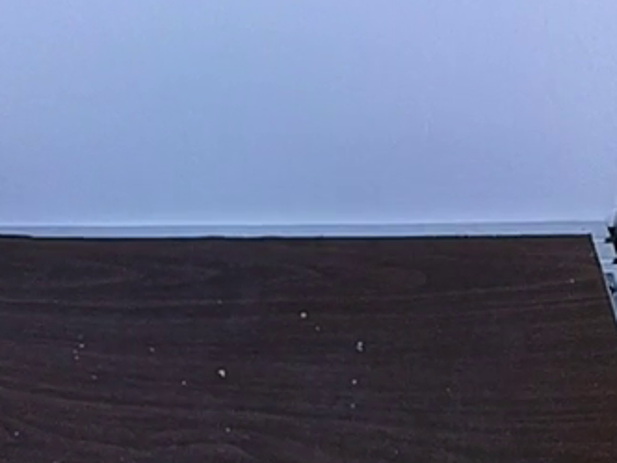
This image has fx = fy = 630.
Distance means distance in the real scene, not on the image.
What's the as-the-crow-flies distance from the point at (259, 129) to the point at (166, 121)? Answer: Approximately 0.09 m.
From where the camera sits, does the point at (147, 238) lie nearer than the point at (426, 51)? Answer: No.
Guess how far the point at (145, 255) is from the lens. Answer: About 0.61 m from the camera.
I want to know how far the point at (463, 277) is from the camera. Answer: It's about 0.55 m away.
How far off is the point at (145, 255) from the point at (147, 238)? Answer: About 0.03 m, straight-line.
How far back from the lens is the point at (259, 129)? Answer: Estimated at 0.57 m.
